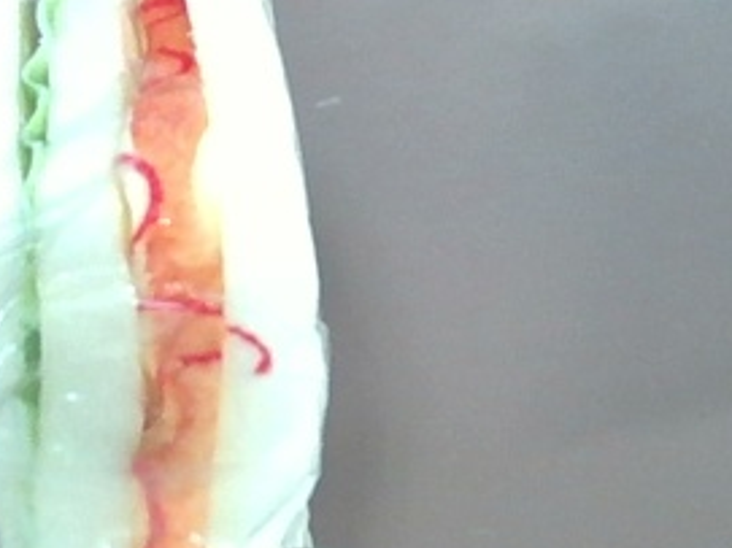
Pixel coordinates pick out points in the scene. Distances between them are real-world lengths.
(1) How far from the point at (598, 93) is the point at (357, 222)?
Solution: 10.4 cm.
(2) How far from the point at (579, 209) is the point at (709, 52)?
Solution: 7.6 cm.
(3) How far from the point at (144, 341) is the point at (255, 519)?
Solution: 2.4 cm.
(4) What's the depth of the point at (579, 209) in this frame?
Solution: 41.6 cm.
